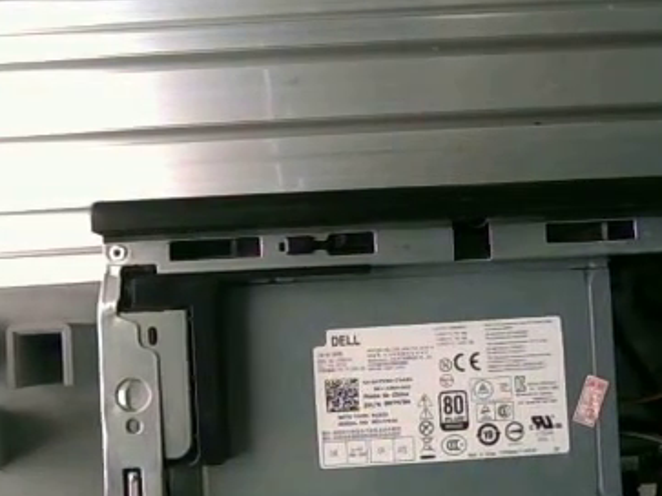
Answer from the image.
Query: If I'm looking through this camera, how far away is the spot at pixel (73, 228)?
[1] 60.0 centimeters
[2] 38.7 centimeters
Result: [2] 38.7 centimeters
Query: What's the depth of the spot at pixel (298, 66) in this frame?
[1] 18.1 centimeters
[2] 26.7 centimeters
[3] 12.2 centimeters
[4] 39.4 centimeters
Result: [4] 39.4 centimeters
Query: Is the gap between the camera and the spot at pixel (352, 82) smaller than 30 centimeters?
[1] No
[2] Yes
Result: [1] No
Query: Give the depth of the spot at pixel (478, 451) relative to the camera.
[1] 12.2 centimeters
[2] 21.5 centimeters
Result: [2] 21.5 centimeters
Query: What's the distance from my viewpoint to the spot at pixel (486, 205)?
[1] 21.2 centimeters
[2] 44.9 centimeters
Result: [1] 21.2 centimeters
